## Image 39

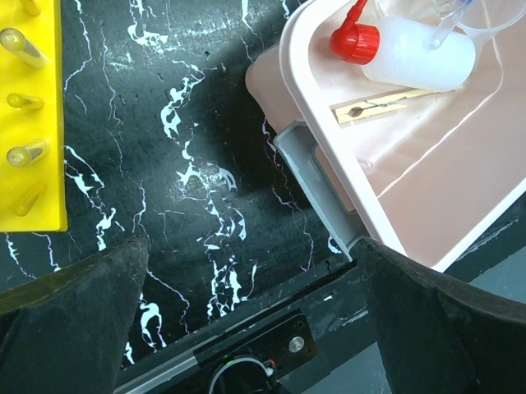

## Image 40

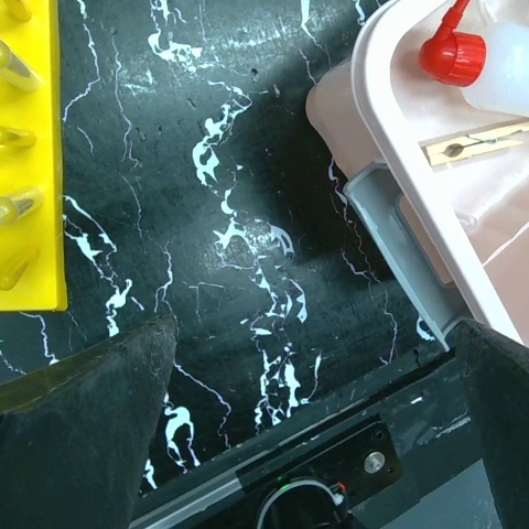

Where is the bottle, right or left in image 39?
right
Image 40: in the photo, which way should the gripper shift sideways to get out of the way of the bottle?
left
